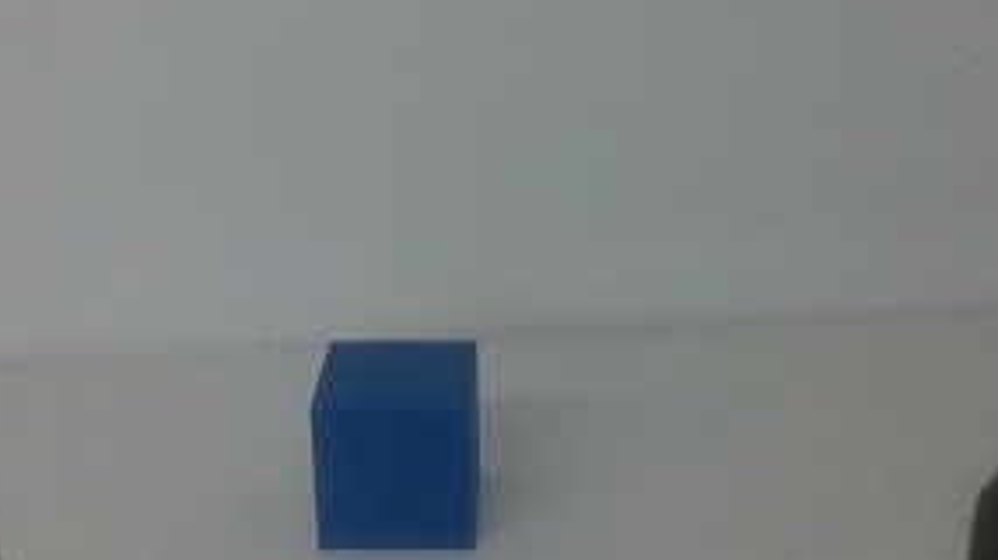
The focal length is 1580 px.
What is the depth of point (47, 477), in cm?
57.5
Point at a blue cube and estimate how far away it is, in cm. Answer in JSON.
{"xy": [397, 390], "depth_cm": 50.7}
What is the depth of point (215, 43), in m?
0.623
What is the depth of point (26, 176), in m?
0.639
